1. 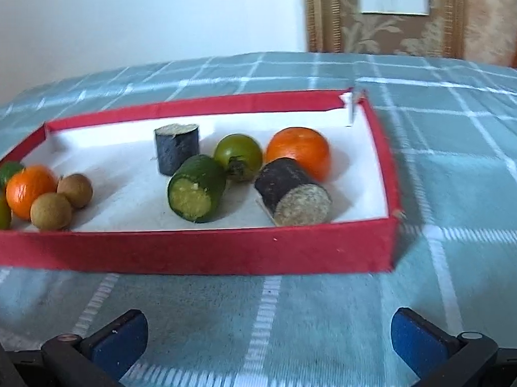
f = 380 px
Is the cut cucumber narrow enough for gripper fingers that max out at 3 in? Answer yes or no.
yes
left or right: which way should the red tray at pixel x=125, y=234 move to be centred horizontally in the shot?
right
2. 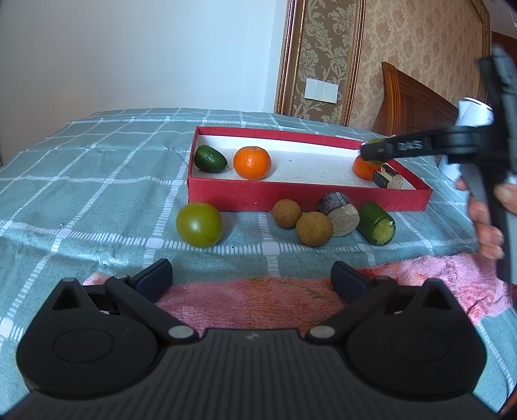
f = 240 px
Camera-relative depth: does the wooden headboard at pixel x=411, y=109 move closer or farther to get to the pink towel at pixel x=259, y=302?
closer
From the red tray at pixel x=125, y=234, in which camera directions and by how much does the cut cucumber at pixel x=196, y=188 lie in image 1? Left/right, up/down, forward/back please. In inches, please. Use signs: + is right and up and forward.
(1.0, 1.0, 1.8)
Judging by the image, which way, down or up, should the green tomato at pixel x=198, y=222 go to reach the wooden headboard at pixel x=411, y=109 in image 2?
up
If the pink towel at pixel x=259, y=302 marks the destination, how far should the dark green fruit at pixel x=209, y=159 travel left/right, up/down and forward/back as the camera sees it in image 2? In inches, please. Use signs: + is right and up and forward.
(2.1, -4.1, -6.1)
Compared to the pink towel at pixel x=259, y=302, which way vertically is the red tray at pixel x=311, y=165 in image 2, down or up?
up
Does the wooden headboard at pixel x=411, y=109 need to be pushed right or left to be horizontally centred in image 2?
left
